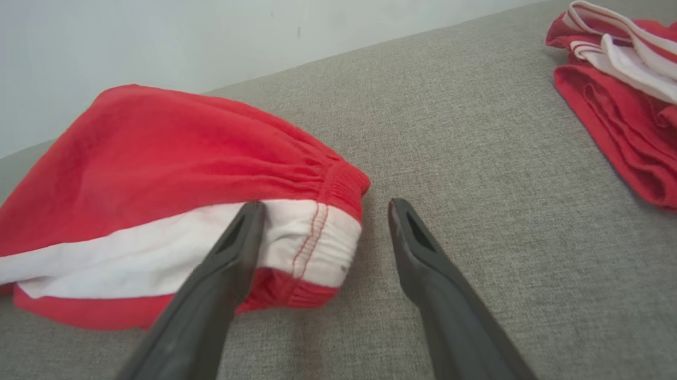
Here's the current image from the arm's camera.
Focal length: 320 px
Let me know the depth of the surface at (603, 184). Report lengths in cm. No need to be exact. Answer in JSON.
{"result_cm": 14}

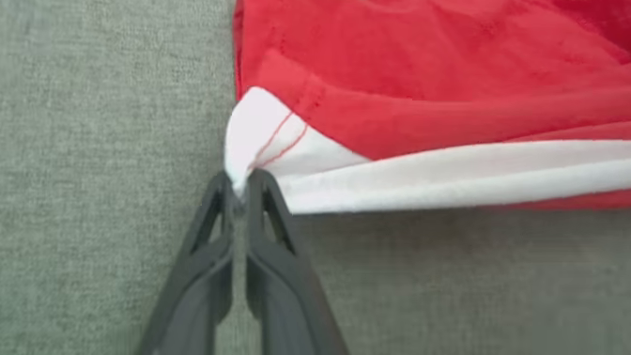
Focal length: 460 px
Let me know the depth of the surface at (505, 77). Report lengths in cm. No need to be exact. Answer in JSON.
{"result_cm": 21}

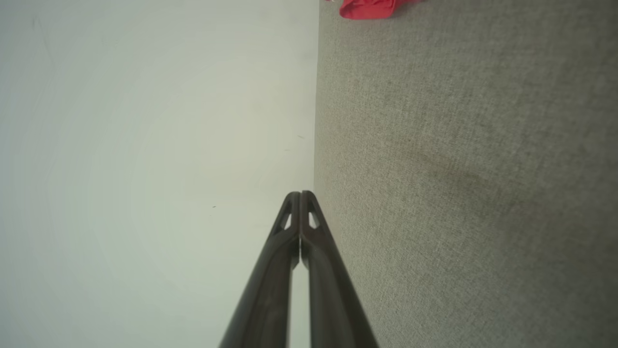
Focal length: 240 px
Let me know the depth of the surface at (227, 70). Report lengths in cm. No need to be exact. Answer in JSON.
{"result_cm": 42}

